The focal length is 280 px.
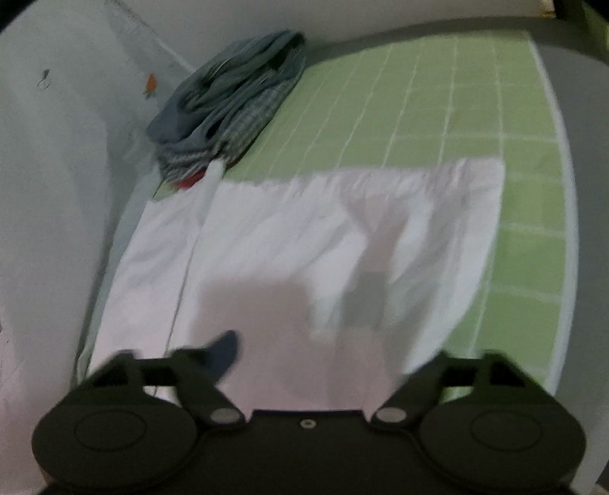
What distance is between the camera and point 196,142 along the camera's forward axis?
13.44 inches

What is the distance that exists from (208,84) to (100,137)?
0.30 meters

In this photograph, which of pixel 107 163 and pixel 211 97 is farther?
pixel 107 163

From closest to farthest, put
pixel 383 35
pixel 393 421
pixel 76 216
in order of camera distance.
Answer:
pixel 393 421 → pixel 383 35 → pixel 76 216

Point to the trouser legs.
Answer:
[305, 236]

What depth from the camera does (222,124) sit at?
339 millimetres

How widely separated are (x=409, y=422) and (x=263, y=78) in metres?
0.43

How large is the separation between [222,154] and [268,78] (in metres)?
0.14

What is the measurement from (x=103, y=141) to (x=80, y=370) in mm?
495

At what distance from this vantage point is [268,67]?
13.81 inches

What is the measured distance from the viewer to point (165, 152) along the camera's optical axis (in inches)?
15.86

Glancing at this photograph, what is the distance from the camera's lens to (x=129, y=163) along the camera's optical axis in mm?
489

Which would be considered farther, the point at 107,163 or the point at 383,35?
the point at 107,163

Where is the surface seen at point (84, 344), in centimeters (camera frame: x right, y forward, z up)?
(-49.3, 45.4, -18.0)

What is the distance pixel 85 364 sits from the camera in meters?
0.45

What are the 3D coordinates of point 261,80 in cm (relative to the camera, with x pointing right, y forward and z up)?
(-7.1, 34.7, 26.5)

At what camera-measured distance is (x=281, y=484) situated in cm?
3.6

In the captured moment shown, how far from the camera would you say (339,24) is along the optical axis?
0.32 m
